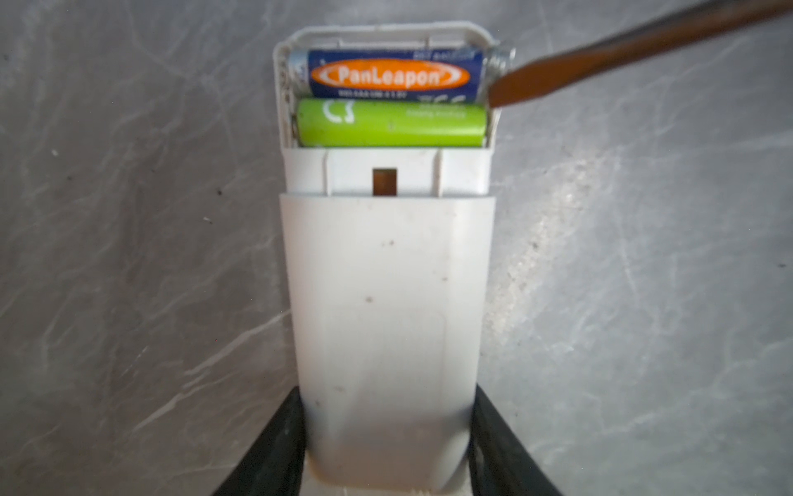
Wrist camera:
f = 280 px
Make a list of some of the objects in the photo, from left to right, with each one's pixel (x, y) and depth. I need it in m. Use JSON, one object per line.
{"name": "green battery", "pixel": [321, 122], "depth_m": 0.065}
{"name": "blue and orange battery", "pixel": [460, 75], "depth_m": 0.061}

